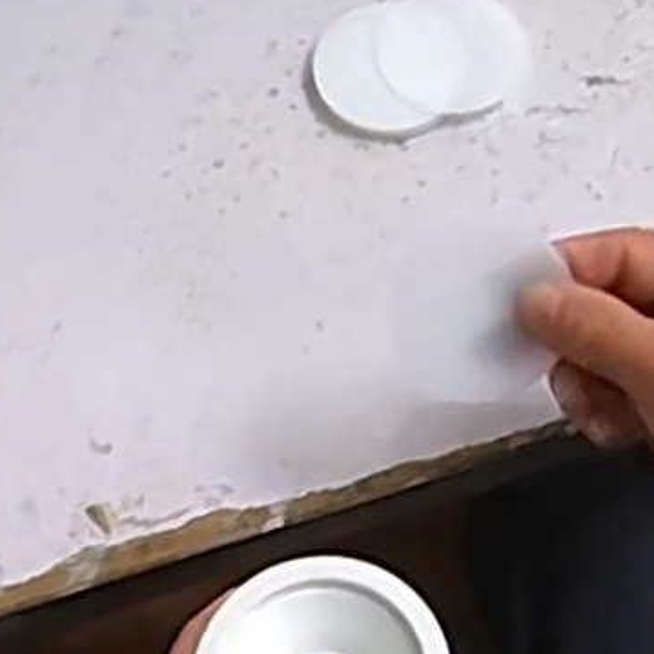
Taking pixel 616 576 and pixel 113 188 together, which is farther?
pixel 616 576

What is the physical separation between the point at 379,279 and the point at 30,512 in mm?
151

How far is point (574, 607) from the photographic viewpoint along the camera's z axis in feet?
1.856

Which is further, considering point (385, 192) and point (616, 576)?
point (616, 576)

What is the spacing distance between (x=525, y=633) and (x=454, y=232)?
21.2 centimetres

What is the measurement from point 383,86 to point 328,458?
154 millimetres

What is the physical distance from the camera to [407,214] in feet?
1.571

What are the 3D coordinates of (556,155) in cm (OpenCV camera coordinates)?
(9.1, -6.8, 48.8)

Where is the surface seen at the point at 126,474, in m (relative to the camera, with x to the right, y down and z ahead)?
(-0.070, 0.052, 0.440)

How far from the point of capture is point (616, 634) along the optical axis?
556 millimetres

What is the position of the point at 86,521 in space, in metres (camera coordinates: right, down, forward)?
(-0.083, 0.068, 0.434)

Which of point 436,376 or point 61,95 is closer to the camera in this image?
point 436,376

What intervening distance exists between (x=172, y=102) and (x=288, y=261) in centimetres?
8.7

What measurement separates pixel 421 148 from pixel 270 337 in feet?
0.321

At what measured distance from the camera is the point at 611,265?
1.227 feet

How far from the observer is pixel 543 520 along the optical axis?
580 mm

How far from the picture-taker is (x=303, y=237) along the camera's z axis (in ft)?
1.570

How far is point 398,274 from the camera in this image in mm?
468

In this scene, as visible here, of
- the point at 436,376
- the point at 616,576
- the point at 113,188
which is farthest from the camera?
the point at 616,576

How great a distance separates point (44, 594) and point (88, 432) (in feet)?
0.193

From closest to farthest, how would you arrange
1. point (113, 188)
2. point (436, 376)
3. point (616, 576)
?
1. point (436, 376)
2. point (113, 188)
3. point (616, 576)

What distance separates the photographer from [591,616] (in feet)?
1.841

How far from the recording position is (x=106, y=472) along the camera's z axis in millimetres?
442
